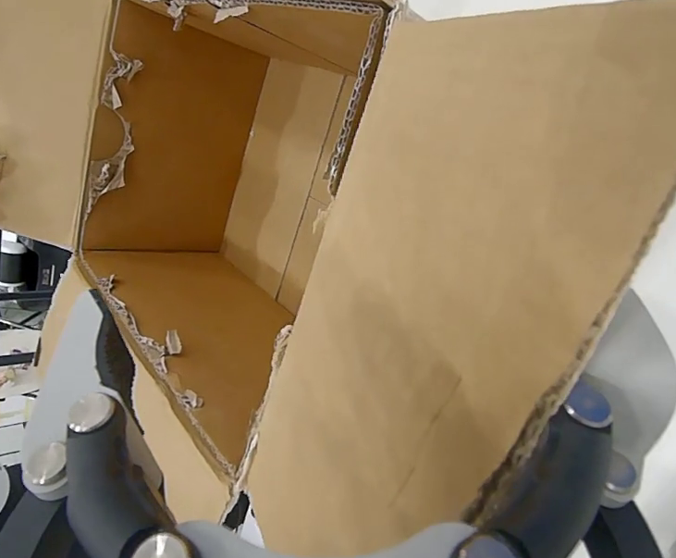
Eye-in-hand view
The point at (328, 197) lies at roughly 15.7 inches from the camera.
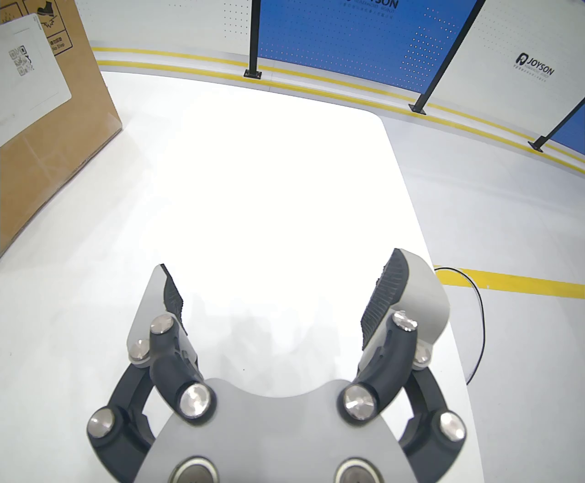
The point at (368, 24) lies at roughly 59.0 inches from the camera.
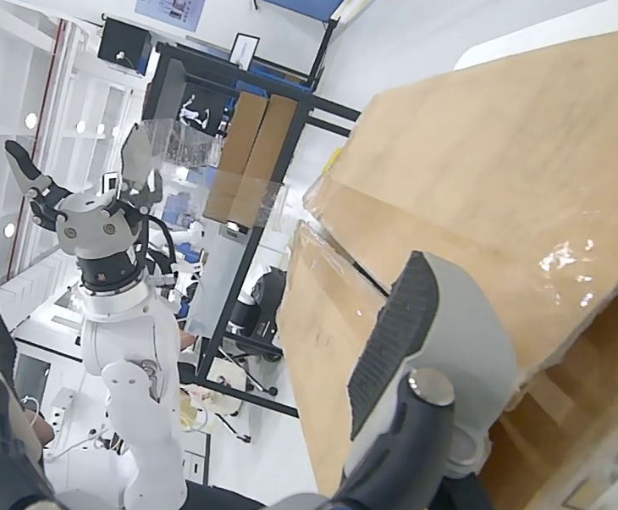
The point at (141, 220) lies at roughly 14.2 inches from the camera.
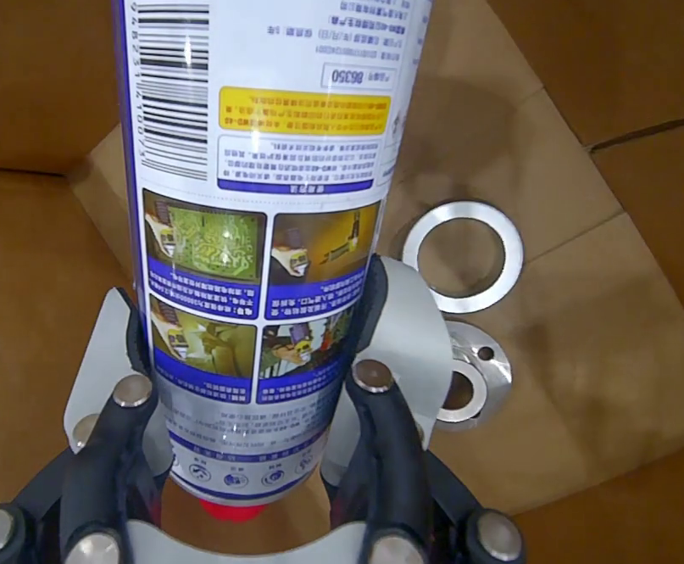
The point at (585, 72) lies at roughly 6.0 inches from the camera.
